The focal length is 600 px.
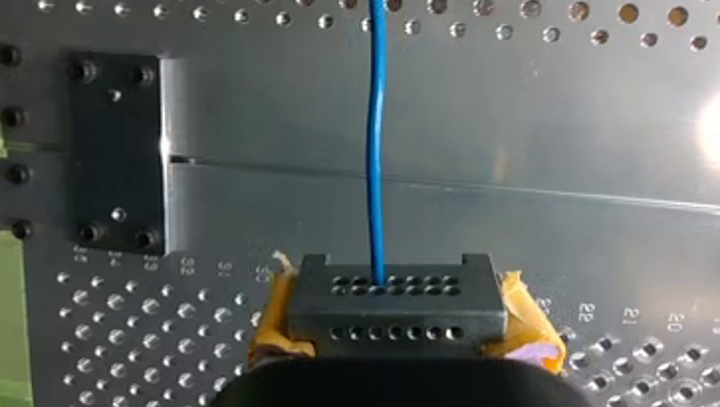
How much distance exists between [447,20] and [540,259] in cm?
11.7

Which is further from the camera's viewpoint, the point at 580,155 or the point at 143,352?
the point at 143,352

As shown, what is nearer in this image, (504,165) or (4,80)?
(504,165)

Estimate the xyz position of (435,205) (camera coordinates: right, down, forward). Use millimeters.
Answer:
(36, 1, 282)

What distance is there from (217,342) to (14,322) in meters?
0.12

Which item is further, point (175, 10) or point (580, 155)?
point (175, 10)

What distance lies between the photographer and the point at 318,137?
0.938 feet

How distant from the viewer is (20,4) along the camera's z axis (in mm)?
300

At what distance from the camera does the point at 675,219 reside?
26.2cm

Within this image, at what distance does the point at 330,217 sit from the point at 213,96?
8.1 cm

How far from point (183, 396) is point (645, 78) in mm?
281

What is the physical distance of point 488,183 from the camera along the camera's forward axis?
275 millimetres

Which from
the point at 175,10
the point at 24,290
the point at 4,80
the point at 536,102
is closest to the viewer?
the point at 536,102

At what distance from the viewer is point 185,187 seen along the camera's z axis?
0.998 ft

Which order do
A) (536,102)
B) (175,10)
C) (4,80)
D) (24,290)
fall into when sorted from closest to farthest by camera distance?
(536,102), (175,10), (4,80), (24,290)

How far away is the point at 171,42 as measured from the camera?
28.9 centimetres

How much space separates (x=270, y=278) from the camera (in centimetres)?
30.6

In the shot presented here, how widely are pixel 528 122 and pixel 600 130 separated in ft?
0.10

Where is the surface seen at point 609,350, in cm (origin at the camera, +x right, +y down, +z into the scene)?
(11.9, 7.0, 28.0)

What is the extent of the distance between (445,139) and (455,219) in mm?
38

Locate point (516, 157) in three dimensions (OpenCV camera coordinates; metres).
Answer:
(0.072, -0.021, 0.270)

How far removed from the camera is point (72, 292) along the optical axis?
330 millimetres

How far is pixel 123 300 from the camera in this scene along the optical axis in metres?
0.33
